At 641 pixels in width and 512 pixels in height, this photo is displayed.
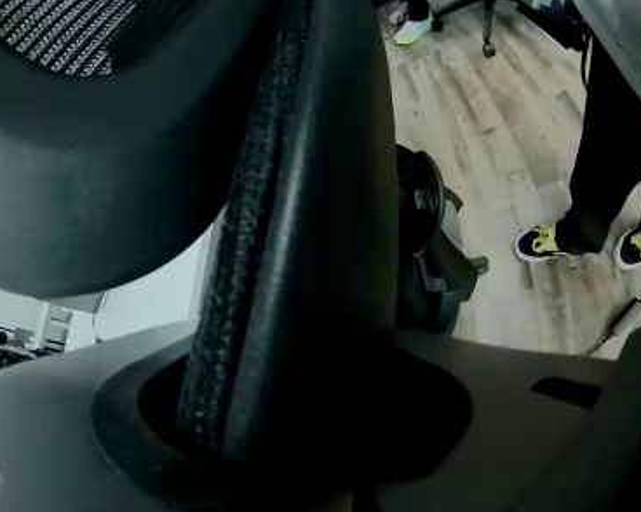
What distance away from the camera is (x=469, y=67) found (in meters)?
1.011

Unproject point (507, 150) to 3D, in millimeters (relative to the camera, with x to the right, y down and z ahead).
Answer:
(757, -366, 901)

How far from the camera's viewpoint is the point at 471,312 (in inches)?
35.46

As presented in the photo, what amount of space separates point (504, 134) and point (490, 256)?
49.6cm

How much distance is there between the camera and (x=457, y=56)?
1.047 meters

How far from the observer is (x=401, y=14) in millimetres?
1192

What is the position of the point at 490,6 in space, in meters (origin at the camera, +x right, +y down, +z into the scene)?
(0.926, -1.139, 0.843)

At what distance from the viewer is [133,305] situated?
657 mm

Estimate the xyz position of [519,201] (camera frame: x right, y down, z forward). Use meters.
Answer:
(0.732, -0.157, 0.862)

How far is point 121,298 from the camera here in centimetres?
71.8

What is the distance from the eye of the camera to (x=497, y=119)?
3.053 feet

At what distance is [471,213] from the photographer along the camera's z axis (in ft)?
3.138

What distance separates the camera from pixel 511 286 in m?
0.842
